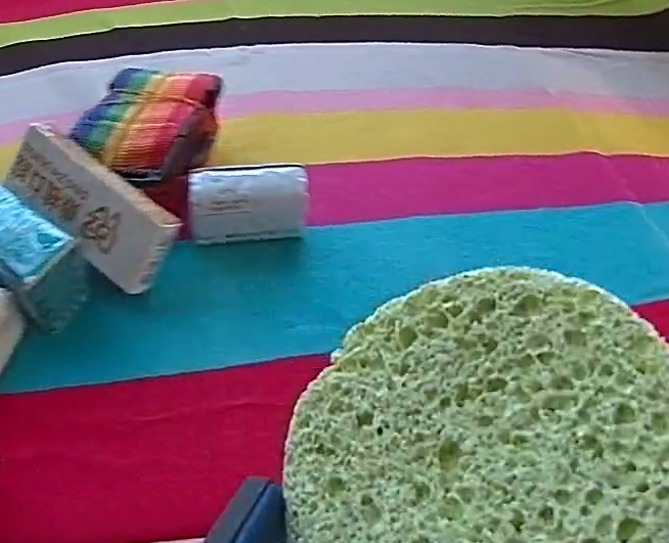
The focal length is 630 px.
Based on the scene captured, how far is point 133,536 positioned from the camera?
0.576 feet

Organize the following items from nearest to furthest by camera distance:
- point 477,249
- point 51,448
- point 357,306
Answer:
point 51,448 < point 357,306 < point 477,249

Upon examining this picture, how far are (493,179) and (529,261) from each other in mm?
56

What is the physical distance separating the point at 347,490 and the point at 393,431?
0.013m

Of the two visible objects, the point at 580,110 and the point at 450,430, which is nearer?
the point at 450,430

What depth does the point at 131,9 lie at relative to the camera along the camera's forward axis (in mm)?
414

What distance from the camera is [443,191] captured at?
0.955ft

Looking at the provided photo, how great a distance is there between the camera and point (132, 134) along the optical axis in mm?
254

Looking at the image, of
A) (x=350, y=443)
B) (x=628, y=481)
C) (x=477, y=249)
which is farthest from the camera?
(x=477, y=249)

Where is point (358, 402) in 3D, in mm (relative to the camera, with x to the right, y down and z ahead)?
(4, 23, 109)

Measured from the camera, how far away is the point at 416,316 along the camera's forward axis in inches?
4.45

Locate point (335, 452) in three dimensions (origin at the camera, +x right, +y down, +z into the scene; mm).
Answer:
(-1, 31, 107)

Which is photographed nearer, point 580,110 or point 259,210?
point 259,210

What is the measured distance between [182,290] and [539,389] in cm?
17.0

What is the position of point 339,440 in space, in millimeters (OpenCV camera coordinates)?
(0, 29, 108)

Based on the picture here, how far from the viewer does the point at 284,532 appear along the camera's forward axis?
10.9cm

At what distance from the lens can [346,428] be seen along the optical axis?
0.107 m

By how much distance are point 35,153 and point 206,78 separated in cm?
9.0

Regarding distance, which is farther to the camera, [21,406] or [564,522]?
[21,406]

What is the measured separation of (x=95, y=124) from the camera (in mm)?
258

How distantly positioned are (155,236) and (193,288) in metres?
0.029

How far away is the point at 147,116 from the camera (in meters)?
0.261

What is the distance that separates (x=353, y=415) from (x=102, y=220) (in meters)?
0.155
